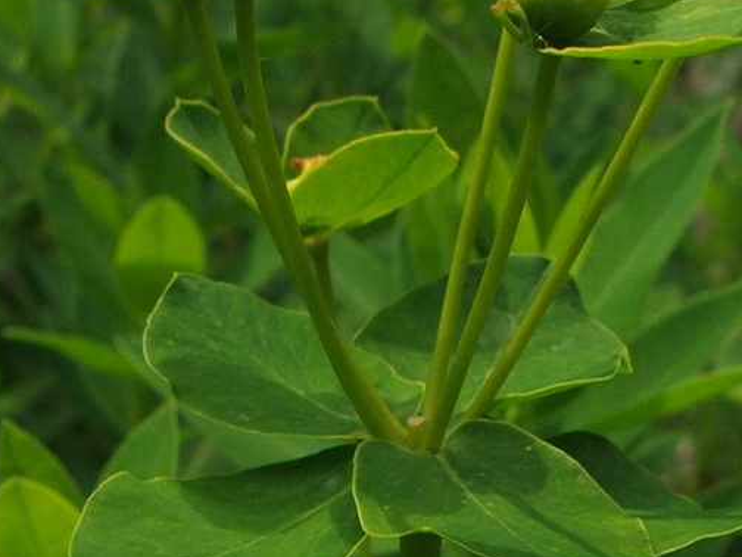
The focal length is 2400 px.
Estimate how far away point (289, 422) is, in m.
0.121
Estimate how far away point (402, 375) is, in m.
0.128
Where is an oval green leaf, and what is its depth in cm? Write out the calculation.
Location: (505, 504)
Endpoints: (358, 463), (652, 551)
Size in the image = sqrt((652 - 358)^2 + (551 - 463)^2) = 307 px
Physical size ≈ 1.5 cm
Depth = focal length * physical size / size in the image = 2400 * 1.5 / 307 = 11.7 cm
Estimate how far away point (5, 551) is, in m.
0.145
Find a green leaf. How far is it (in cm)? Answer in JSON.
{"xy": [694, 517], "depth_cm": 11.8}
